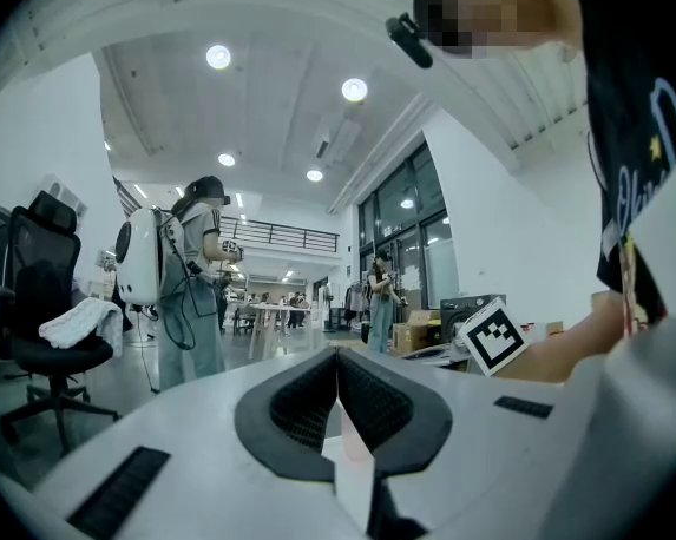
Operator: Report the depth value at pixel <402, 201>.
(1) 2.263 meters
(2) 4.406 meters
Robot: (2)
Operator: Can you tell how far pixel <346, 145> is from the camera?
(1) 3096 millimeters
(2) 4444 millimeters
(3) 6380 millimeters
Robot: (2)
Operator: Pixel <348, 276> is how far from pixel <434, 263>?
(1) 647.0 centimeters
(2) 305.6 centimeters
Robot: (2)
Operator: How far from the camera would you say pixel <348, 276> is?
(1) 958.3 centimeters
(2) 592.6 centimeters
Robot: (2)
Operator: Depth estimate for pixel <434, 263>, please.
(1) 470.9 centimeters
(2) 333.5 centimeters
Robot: (2)
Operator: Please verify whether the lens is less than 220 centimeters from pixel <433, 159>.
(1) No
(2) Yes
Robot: (1)
